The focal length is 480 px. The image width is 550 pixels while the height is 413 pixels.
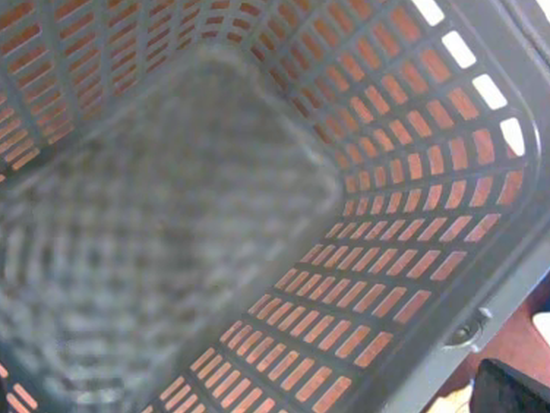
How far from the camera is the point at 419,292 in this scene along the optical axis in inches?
11.73

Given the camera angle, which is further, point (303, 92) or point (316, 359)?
point (303, 92)

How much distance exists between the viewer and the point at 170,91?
46.7 centimetres

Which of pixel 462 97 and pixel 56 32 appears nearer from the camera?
pixel 56 32

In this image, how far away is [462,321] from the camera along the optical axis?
9.95 inches

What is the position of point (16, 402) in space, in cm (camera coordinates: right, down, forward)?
(-20.4, 15.4, 35.5)

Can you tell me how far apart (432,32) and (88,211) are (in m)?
0.318

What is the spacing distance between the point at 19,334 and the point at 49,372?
0.139ft

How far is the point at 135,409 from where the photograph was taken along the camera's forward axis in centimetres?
42.1

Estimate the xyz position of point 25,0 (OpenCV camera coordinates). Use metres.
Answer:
(-0.126, -0.104, 0.233)

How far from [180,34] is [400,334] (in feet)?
1.026

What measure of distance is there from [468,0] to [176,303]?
13.28 inches

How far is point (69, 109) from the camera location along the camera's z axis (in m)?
0.374

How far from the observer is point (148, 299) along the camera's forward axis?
0.438m

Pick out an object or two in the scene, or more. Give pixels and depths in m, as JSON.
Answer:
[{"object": "basket", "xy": [534, 176], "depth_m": 0.309}]

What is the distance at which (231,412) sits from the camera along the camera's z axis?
31.0cm

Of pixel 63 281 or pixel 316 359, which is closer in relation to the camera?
pixel 316 359

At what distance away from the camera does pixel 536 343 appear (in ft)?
2.039
